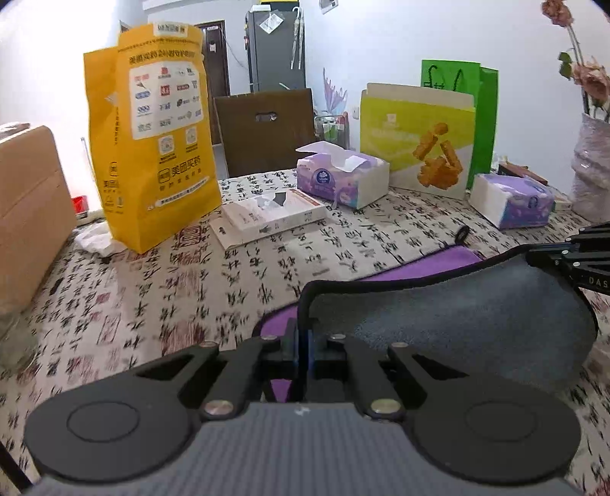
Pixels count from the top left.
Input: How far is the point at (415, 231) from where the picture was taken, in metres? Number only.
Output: 0.384
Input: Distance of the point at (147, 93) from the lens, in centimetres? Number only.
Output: 26.5
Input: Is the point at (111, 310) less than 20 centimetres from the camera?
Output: nope
